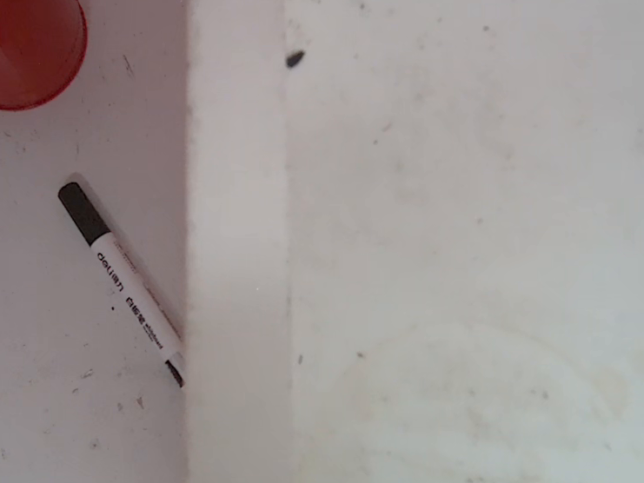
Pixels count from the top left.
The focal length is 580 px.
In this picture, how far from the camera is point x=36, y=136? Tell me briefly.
The distance from the camera to point x=36, y=136 is 33.9 cm.
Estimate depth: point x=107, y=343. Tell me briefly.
Point x=107, y=343 is at a depth of 32.5 cm.
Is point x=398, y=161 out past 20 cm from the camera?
no
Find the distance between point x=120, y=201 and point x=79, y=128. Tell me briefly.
The straight-line distance between point x=120, y=201 and point x=79, y=128 is 5.1 cm.
